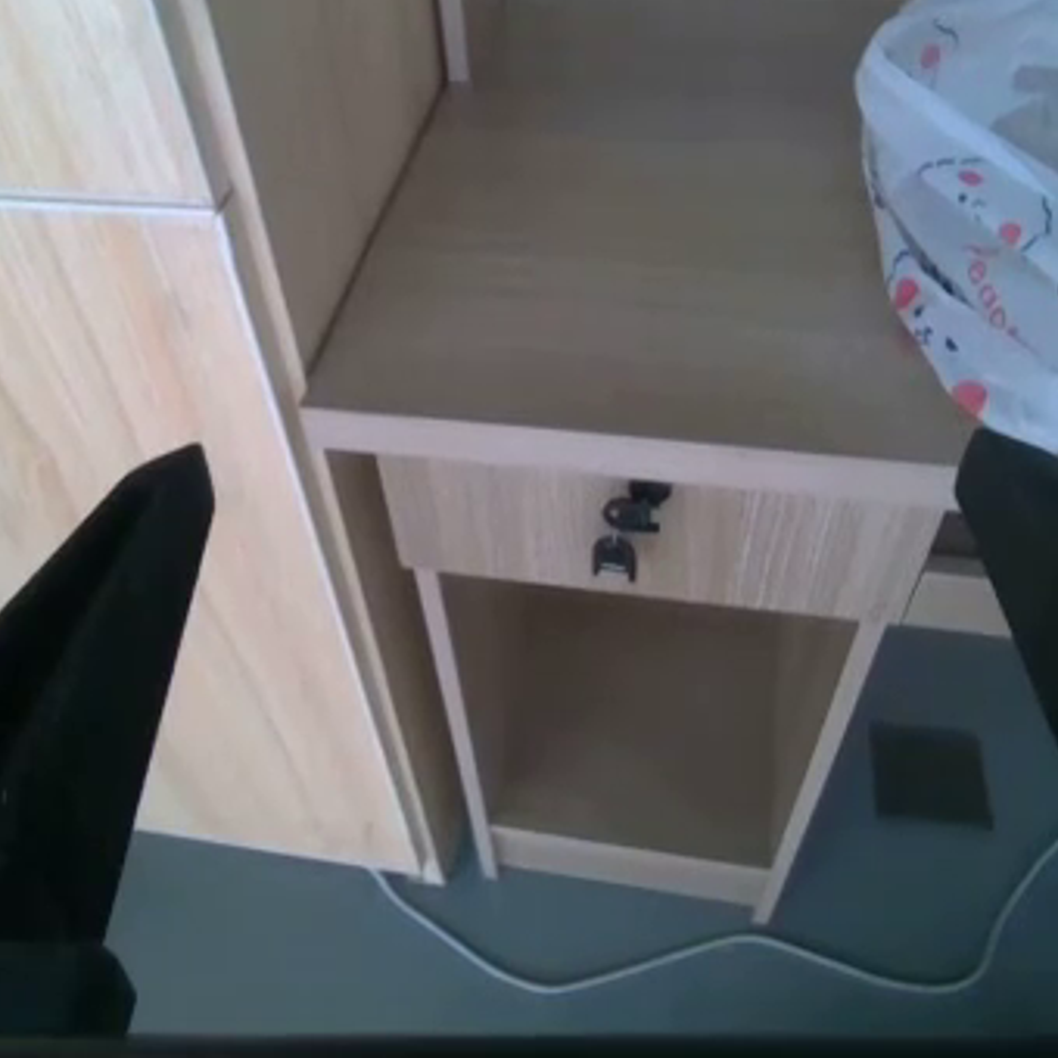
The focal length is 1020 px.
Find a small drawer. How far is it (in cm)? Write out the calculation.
Pixel: (801, 555)
Opposite edges: (391, 511), (920, 566)
Size in the image = √((920 − 391)² + (566 − 511)²) = 532 px
Real size ≈ 28.8 cm
Depth = focal length × real size ÷ size in the image = 1020 × 28.8 ÷ 532 = 55.2 cm
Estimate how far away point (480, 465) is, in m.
0.531
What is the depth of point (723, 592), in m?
0.584
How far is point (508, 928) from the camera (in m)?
1.020
